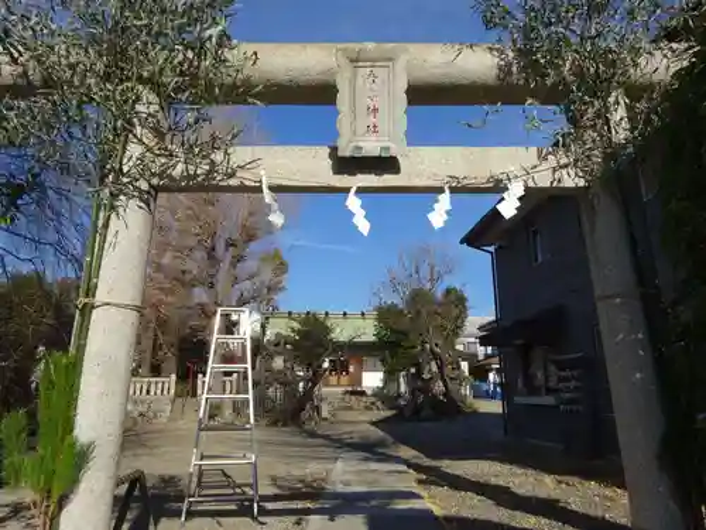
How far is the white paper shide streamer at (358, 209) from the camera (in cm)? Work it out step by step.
Opposite edges: (350, 189), (367, 235)
Actual size ≈ 33.5 cm
Size in pixels = √((367 − 350)² + (235 − 189)²) = 49 px
Focal length ≈ 600 px
Depth = focal length × actual size ÷ size in pixels = 600 × 33.5 ÷ 49 = 410.2 cm
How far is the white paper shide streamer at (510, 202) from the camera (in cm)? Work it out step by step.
Opposite edges: (523, 181), (502, 215)
Actual size ≈ 27.8 cm
Size in pixels = √((523 − 502)² + (215 − 181)²) = 40 px
Depth = focal length × actual size ÷ size in pixels = 600 × 27.8 ÷ 40 = 417.0 cm
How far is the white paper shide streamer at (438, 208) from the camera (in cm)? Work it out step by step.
Opposite edges: (450, 191), (430, 224)
Actual size ≈ 26.7 cm
Size in pixels = √((450 − 430)² + (224 − 191)²) = 39 px
Depth = focal length × actual size ÷ size in pixels = 600 × 26.7 ÷ 39 = 410.8 cm
